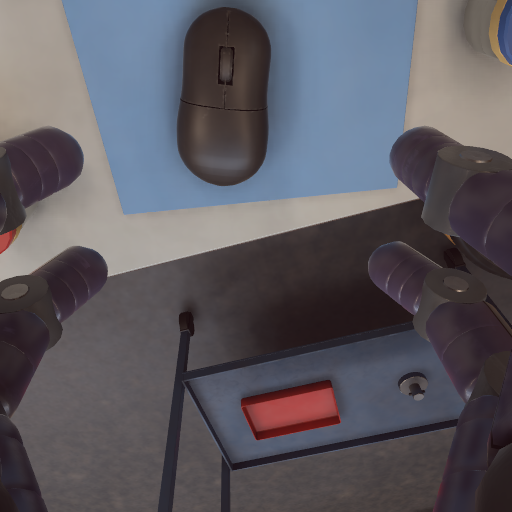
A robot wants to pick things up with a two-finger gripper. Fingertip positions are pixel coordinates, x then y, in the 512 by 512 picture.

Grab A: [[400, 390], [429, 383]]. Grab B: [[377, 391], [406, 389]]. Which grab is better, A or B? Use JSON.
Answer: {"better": "A", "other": "finger_hits_object"}

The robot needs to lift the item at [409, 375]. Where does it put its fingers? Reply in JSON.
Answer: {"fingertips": [[399, 392], [430, 381]]}

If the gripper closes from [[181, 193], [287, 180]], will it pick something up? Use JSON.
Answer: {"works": false, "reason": "slips"}

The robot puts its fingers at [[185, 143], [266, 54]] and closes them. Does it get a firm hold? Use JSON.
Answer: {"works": false, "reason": "too_narrow"}

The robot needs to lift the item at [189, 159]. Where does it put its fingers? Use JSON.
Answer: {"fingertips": [[163, 99], [283, 102]]}

